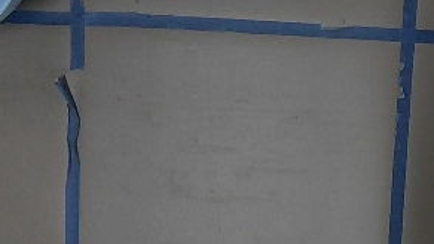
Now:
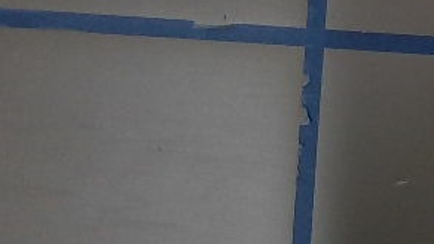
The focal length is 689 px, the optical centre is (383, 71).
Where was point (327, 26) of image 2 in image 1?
[417, 27]
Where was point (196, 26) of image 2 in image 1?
[323, 27]
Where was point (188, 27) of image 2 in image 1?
[316, 29]
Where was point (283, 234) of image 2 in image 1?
[385, 177]
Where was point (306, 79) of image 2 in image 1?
[402, 66]
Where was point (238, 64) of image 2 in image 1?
[353, 55]
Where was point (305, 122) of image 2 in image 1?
[401, 96]
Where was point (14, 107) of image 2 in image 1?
[189, 88]
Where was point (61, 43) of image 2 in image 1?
[224, 41]
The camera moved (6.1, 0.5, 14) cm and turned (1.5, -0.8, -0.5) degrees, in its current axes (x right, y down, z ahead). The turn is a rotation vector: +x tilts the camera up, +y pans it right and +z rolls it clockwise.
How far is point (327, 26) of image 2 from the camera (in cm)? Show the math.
In image 1: (417, 27)
Lens distortion: small
Corrected for the turn = (417, 27) rotated by (-1.5, 0.8, 0.5) degrees = (427, 45)
Shift in x = 427 − 327 = 100 px
Pixels from centre = 427 − 383 = 44 px
Depth = (focal length × move right − pixels from centre × move ahead) / shift = (689 × 6.1 − 44 × 14) / 100 = (4202.9 − 616) / 100 = 3586.9 / 100 = 35.9 cm
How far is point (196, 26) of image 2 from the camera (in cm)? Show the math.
In image 1: (323, 27)
Lens distortion: small
Corrected for the turn = (323, 27) rotated by (-1.5, 0.8, 0.5) degrees = (333, 45)
Shift in x = 333 − 196 = 137 px
Pixels from centre = 333 − 383 = -50 px
Depth = (focal length × move right − pixels from centre × move ahead) / shift = (689 × 6.1 − (-50) × 14) / 137 = (4202.9 − (-700)) / 137 = 4902.9 / 137 = 35.8 cm
